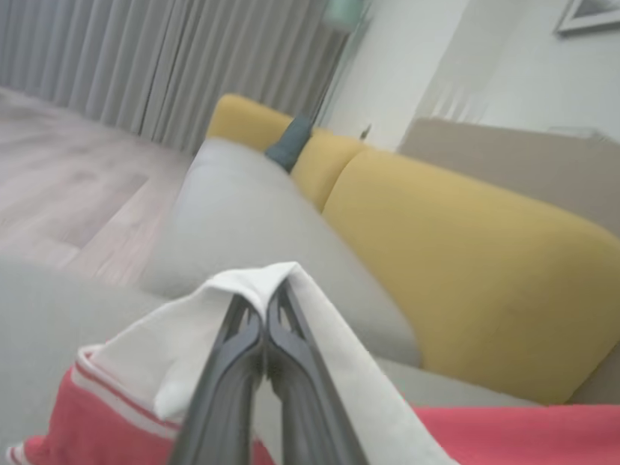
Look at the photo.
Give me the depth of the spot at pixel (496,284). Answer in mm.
about 736 millimeters
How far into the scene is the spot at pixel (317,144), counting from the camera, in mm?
about 2225 millimeters
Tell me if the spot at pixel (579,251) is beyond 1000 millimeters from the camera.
no
